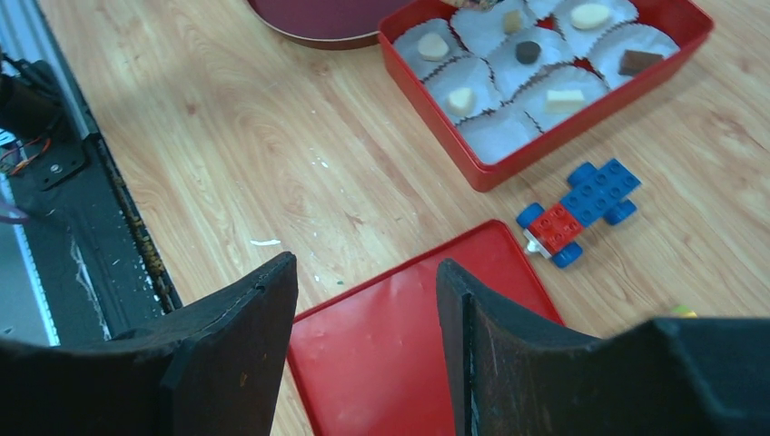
How far and in which direction is the white crinkled paper cup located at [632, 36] from the gripper's fingertips? Give it as x, y, z in centimeters using camera axes x right, y down, z forward. (26.5, -20.2, 24.7)
